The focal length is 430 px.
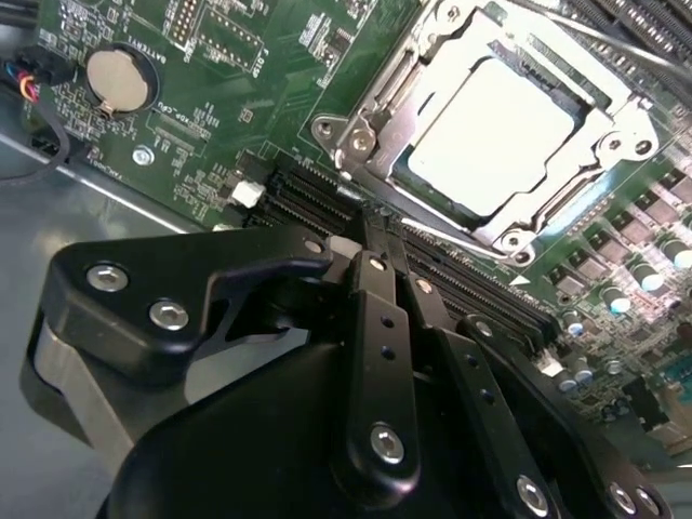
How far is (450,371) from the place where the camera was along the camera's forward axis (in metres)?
0.089

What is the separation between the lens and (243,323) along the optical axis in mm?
104

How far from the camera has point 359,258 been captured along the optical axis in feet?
0.389

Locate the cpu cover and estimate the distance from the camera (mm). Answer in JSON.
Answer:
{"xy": [374, 108], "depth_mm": 139}

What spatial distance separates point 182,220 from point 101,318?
0.114 meters

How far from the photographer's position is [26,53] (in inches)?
5.20

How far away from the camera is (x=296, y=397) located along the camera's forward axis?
0.072 meters

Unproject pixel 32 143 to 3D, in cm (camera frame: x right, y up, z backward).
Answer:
(-11.0, 4.0, -14.9)

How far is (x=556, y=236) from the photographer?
0.167 m

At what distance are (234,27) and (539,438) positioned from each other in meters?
0.142

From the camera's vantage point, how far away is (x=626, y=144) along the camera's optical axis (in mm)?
141

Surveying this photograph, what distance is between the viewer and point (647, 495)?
8.1 centimetres

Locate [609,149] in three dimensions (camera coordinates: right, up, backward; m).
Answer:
(0.088, 0.036, -0.140)

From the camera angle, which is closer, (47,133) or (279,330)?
(279,330)

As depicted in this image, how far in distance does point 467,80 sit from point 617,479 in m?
0.109

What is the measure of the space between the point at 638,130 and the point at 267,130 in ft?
0.411

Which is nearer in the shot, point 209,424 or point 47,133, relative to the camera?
point 209,424

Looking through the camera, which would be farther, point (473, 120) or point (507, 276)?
point (507, 276)
